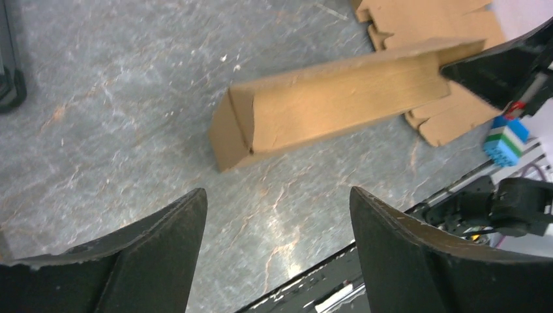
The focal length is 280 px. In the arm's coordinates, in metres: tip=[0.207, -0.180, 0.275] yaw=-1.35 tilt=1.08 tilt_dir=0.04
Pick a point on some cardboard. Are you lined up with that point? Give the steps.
Cardboard: pixel (283, 111)
Spot straight below the gripper: (219, 201)
Error right in the picture ≈ 0.032 m
Error up in the picture ≈ 0.076 m
Picture right, in the arm's axes = (cos(yaw), sin(yaw)) = (cos(-1.35), sin(-1.35)) = (0.219, -0.976)
Picture up, in the arm's axes = (-sin(yaw), cos(yaw)) = (0.976, 0.219)
Move = error right * picture right + error up * picture up = 0.032 * (0.219, -0.976) + 0.076 * (0.976, 0.219) = (0.081, -0.015) m
Target = tip + move = (0.207, -0.180) + (0.081, -0.015) = (0.288, -0.195) m
Length of the move = sqrt(0.081^2 + (-0.015)^2) = 0.082 m
Lined up (within 0.02 m)? 0.082 >= 0.02, so no
